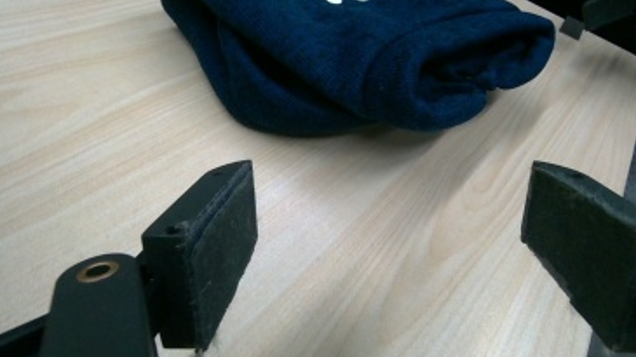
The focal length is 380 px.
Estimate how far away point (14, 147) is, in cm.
15.2
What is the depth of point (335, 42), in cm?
17.4
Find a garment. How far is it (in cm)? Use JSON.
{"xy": [347, 40], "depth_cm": 17.3}
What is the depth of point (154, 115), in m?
0.180
